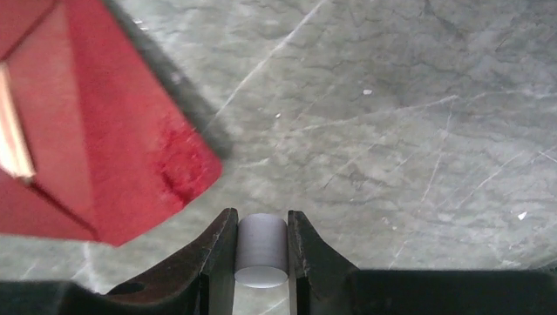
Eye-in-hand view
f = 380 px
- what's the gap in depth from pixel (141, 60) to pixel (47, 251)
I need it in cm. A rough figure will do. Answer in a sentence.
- The depth of pixel (47, 251) minus the depth of pixel (141, 60) comes out to 8 cm.
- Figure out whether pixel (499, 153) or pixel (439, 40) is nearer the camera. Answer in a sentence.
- Of pixel (499, 153) and pixel (439, 40), the one nearer the lens is pixel (439, 40).
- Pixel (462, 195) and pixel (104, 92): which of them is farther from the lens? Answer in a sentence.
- Of pixel (462, 195) and pixel (104, 92), the one farther from the camera is pixel (462, 195).
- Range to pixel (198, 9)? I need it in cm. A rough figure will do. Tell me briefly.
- The z-distance from the camera to pixel (198, 9) is 18 cm.
